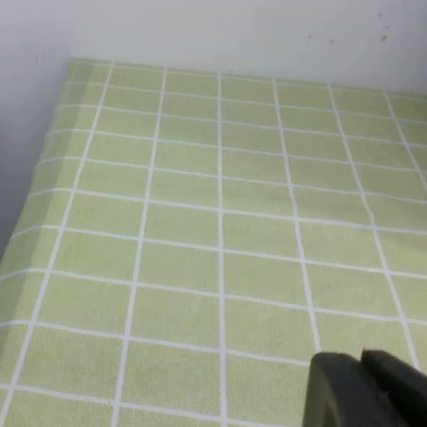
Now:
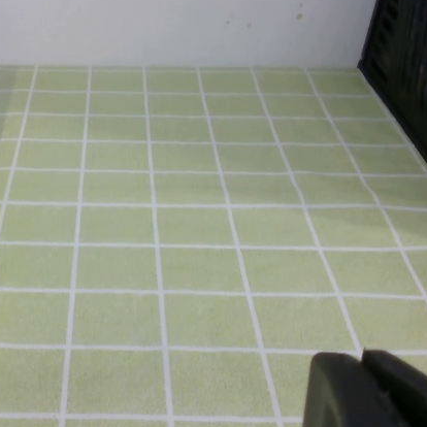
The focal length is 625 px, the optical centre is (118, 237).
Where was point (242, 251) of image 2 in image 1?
[307, 265]
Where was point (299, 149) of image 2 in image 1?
[372, 170]
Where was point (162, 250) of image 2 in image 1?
[225, 254]
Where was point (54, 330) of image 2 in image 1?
[113, 320]
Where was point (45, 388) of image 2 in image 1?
[102, 374]
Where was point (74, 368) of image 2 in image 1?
[131, 359]
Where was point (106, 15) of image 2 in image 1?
[189, 19]
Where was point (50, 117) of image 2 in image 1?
[123, 112]
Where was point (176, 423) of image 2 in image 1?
[229, 426]
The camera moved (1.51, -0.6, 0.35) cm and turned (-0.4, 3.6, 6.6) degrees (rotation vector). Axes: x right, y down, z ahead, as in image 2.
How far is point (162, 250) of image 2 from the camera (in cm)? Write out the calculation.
Match in image 1: (225, 254)
Lens distortion: small
Without the rotation = (225, 254) rotated by (0.4, -3.6, -6.6) degrees = (186, 239)
Shift in x = 186 - 162 = 24 px
Pixels from centre = 186 - 118 = 68 px
Depth = (focal length * move right - pixels from centre * move ahead) / shift = (625 * 1.51 - 68 * 0.35) / 24 = (943.75 - 23.8) / 24 = 919.95 / 24 = 38.3 cm
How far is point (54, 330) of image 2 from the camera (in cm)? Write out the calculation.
Match in image 1: (113, 320)
Lens distortion: small
Without the rotation = (113, 320) rotated by (0.4, -3.6, -6.6) degrees = (83, 318)
Shift in x = 83 - 54 = 29 px
Pixels from centre = 83 - 118 = -35 px
Depth = (focal length * move right - pixels from centre * move ahead) / shift = (625 * 1.51 - (-35) * 0.35) / 29 = (943.75 - (-12.25)) / 29 = 956 / 29 = 33.0 cm
